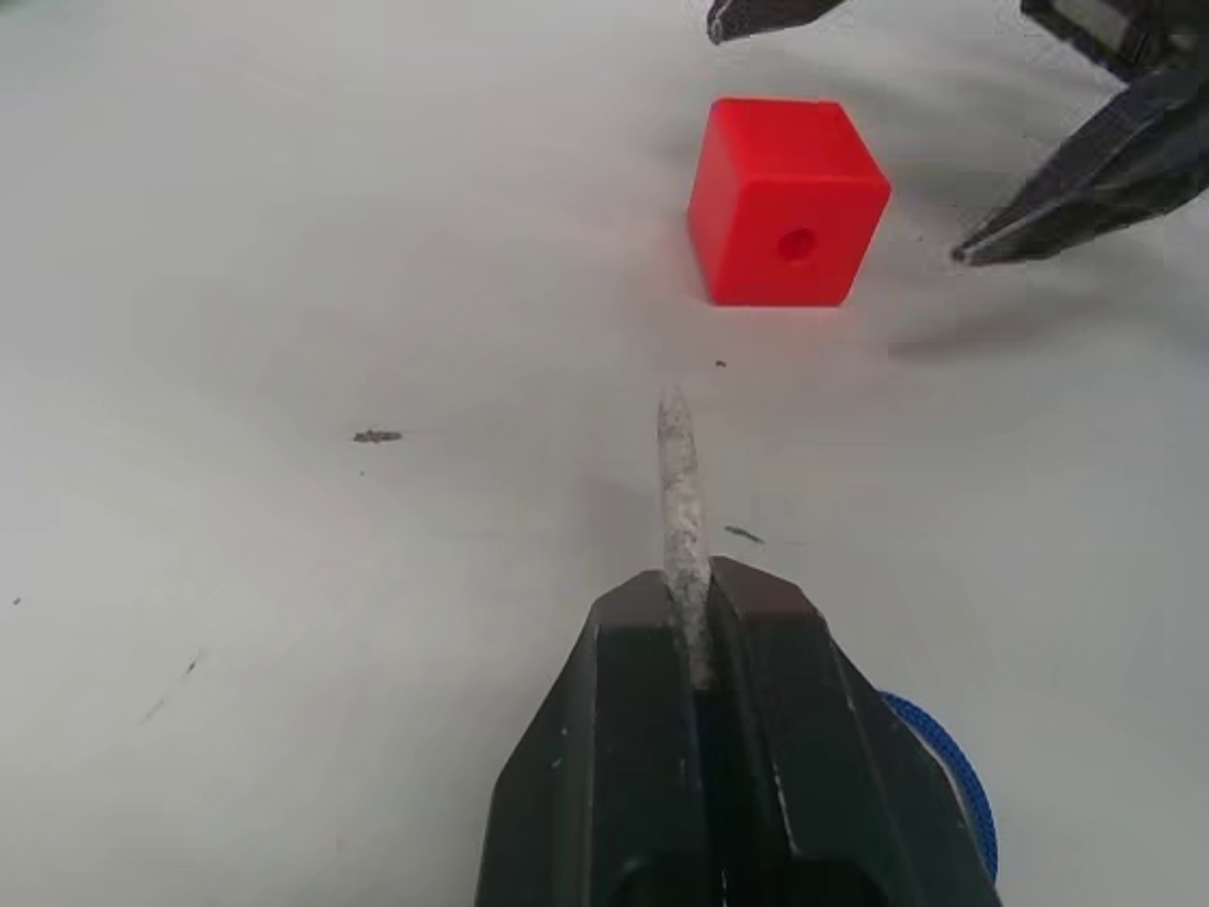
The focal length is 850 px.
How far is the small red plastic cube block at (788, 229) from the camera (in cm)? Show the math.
Physical span ≈ 4.1 cm
Edges: (788, 102), (788, 304)
Span in pixels = 304 − 102 = 202 px
Depth = focal length × physical span ÷ span in pixels = 850 × 4.1 ÷ 202 = 17.3 cm
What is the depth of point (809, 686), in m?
0.067
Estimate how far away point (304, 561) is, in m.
0.130
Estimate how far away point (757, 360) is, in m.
0.169
